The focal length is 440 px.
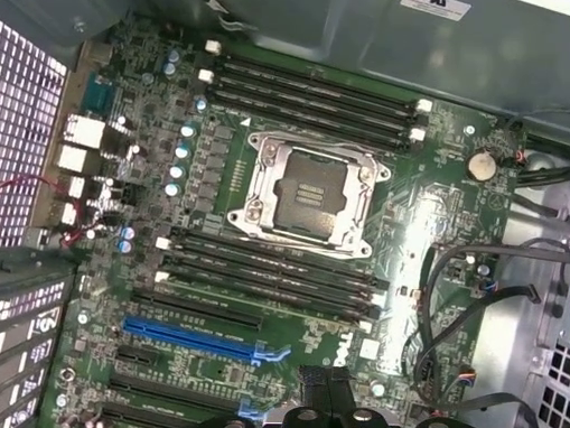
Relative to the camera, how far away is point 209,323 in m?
0.31

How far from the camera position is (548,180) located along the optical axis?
32.5 centimetres

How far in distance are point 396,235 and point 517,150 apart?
0.337 ft

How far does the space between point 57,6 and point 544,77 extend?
0.26 metres

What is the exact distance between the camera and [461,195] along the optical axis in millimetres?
312

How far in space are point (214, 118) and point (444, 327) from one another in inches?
8.65

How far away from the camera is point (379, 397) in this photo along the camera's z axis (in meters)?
0.31

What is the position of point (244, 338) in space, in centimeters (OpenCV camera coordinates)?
(-2.8, 8.7, 30.8)

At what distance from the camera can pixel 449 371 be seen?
309mm

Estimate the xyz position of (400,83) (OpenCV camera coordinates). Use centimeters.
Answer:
(8.2, -9.2, 30.9)

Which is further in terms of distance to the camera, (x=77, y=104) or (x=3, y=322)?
(x=77, y=104)

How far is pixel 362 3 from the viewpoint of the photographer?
0.22 m

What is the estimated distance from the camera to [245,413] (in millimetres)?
295

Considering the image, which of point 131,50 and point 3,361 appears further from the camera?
point 131,50

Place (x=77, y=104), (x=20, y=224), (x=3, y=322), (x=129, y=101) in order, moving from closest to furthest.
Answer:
(x=3, y=322), (x=20, y=224), (x=77, y=104), (x=129, y=101)

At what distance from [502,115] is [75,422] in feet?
1.21

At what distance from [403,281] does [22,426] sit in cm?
27.0

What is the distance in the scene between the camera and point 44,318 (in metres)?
0.28

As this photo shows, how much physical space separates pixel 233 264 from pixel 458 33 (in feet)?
0.65

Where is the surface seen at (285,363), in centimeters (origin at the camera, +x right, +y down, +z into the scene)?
(0.0, 10.5, 30.8)

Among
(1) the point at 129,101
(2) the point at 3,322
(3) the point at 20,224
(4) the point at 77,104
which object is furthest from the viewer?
(1) the point at 129,101

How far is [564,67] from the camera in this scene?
0.22 m
